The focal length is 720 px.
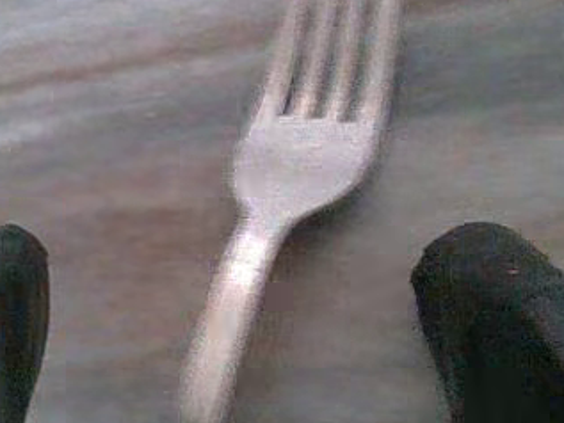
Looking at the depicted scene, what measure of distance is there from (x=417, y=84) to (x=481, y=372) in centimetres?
5.4

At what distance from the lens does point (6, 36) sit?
152 mm

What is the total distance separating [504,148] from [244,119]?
0.138 feet

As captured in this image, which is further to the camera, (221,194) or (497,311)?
(221,194)

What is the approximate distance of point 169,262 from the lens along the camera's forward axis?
0.113 metres

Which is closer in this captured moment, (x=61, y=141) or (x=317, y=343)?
(x=317, y=343)

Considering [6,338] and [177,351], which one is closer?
[6,338]

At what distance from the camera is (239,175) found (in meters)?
0.120

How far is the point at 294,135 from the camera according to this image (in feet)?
0.400

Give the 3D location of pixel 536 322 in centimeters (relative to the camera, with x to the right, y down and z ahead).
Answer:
(2.5, 1.1, 7.5)

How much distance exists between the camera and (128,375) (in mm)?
102

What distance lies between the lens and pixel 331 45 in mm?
132

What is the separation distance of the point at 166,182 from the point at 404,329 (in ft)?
0.156

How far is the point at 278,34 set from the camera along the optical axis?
0.137 m

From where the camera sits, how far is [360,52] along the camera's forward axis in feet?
0.427

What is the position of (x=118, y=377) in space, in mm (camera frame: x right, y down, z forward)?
(-24, 24, 102)

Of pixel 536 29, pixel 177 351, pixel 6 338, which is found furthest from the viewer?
pixel 536 29

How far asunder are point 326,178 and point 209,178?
20mm

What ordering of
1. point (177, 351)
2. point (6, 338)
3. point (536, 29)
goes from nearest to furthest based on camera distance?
point (6, 338), point (177, 351), point (536, 29)

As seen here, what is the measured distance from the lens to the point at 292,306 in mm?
105

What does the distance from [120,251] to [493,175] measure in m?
0.059

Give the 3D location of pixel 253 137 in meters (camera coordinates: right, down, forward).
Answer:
(-0.005, -0.013, 0.124)
